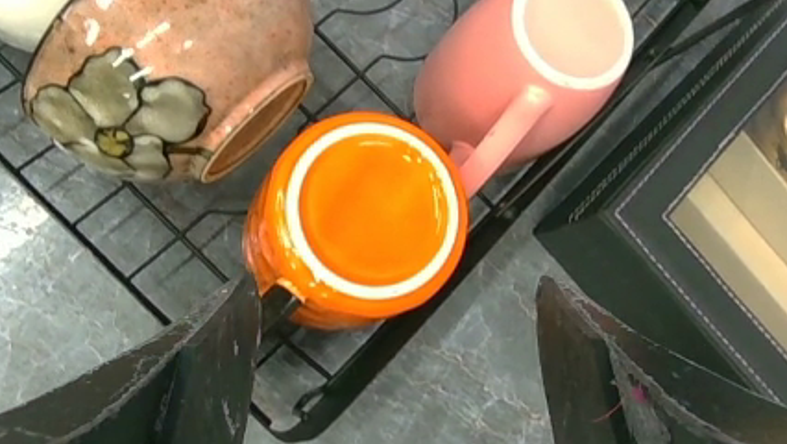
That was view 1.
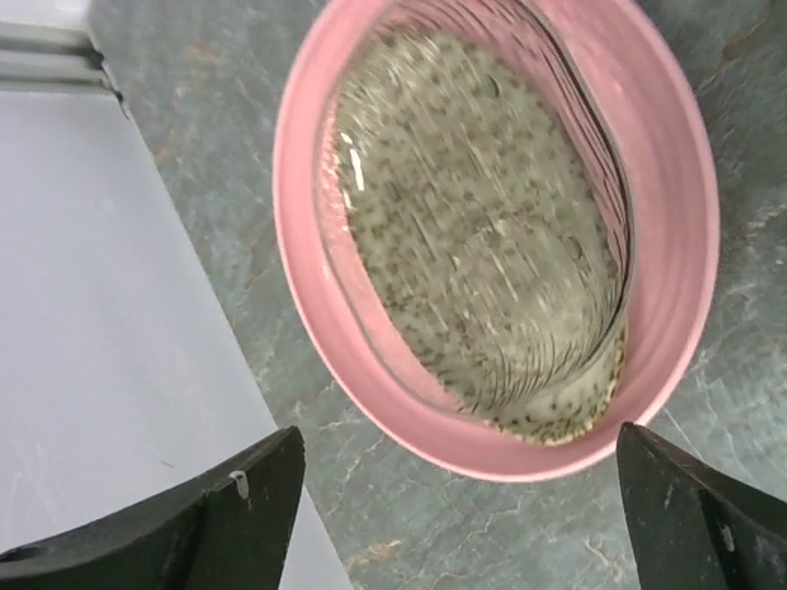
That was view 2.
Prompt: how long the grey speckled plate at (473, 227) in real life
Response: 165 mm

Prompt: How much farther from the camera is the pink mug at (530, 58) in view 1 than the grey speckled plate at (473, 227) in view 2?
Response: 62 mm

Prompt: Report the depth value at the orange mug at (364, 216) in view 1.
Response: 285 mm

